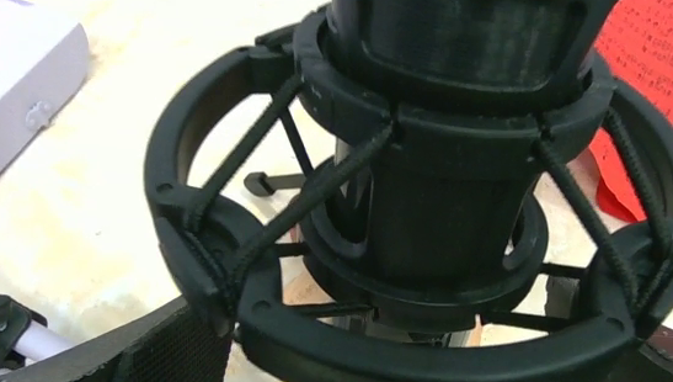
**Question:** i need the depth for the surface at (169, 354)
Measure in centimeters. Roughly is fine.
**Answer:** 10

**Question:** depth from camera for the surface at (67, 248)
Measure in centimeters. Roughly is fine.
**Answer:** 33

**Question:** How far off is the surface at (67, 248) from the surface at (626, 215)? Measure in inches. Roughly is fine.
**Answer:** 14

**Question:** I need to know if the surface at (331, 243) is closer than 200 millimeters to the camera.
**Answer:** yes

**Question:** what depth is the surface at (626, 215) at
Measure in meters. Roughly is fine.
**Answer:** 0.33

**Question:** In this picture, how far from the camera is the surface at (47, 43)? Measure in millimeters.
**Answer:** 367

